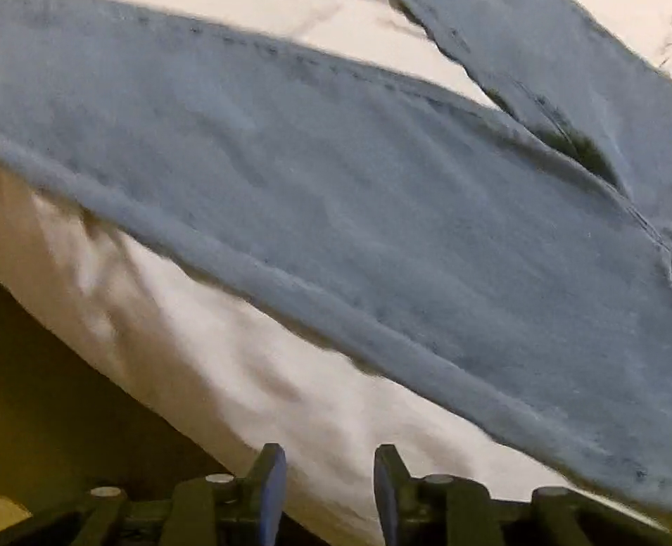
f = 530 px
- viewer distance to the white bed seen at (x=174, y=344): 0.35 metres
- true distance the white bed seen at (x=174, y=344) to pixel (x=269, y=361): 0.07 metres
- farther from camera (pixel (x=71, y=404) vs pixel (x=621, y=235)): pixel (x=71, y=404)
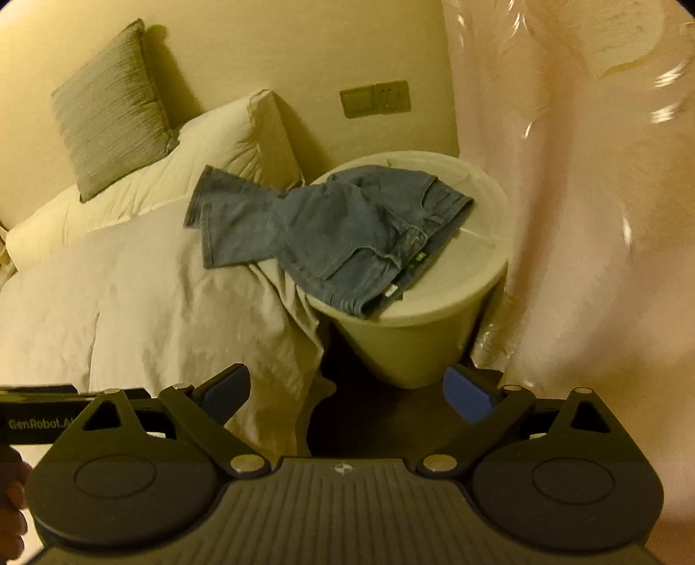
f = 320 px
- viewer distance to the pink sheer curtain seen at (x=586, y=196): 0.24 metres
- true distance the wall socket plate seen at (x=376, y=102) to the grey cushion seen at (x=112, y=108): 0.64 metres
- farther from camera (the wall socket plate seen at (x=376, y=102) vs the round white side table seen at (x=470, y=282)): the wall socket plate
